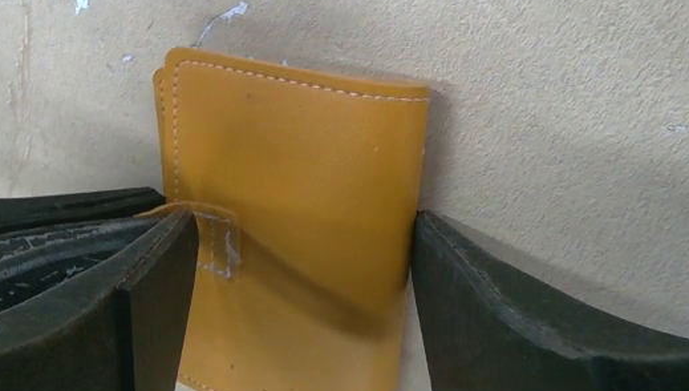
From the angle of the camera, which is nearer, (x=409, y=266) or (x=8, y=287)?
(x=8, y=287)

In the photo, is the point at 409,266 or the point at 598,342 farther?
the point at 409,266

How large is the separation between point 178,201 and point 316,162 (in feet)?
0.15

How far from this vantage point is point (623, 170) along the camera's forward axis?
13.2 centimetres

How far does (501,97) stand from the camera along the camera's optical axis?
0.14 metres

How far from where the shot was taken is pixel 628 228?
0.14 meters

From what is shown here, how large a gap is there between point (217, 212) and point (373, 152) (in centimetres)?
4.9

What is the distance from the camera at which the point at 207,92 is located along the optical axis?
0.470ft

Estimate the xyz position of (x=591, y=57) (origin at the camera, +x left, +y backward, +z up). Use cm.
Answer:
(-5.3, -12.6, 3.0)

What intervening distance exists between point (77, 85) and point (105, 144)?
2.1 cm

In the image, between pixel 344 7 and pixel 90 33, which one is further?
pixel 90 33

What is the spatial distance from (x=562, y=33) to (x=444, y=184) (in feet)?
0.15

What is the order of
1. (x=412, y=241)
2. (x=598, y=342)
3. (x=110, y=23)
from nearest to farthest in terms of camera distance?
(x=598, y=342) < (x=412, y=241) < (x=110, y=23)

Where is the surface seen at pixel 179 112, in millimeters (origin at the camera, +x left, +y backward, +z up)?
(44, -149, 22)

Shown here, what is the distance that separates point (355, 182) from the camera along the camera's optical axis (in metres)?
0.14

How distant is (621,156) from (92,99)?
153 mm

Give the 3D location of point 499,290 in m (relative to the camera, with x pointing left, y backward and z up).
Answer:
(-0.025, -0.095, -0.015)

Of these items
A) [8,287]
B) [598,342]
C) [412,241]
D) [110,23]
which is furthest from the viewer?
[110,23]

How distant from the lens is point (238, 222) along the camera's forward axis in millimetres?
153

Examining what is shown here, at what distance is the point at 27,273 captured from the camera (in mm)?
123

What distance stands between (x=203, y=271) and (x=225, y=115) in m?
0.05

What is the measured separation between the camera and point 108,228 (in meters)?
0.14

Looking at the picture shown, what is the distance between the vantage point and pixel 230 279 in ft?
0.53
